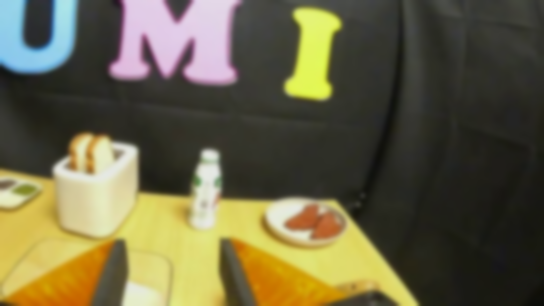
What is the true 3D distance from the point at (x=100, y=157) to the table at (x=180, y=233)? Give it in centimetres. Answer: 25.7
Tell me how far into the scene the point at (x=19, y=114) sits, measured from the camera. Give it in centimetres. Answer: 61.4
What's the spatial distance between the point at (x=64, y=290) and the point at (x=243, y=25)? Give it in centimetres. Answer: 83.6
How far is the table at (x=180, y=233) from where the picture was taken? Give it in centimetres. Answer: 60.0
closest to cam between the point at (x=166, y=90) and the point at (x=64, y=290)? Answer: point at (x=64, y=290)
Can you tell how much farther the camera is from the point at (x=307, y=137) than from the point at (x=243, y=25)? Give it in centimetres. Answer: 18.7
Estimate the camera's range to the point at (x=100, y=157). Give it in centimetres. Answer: 50.0
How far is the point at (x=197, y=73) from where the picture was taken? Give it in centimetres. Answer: 76.9
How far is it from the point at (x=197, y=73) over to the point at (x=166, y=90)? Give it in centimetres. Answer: 10.7
